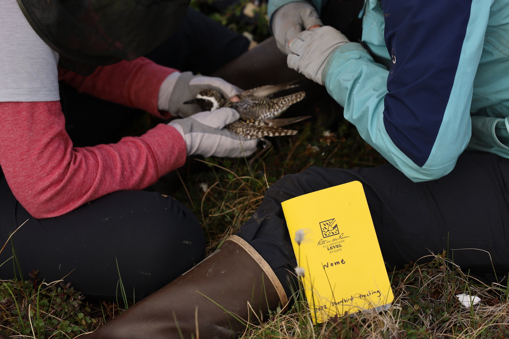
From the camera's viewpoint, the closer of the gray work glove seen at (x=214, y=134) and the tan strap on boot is the tan strap on boot.
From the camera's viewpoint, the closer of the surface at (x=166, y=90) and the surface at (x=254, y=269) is the surface at (x=254, y=269).
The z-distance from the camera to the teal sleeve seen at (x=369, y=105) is 24.1 inches.
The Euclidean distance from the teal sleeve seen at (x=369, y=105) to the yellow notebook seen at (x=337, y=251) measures 8.5 inches.
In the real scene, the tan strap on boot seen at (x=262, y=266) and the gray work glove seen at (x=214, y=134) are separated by 11.1 inches, point to point.
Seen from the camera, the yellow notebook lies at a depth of 23.5 inches.
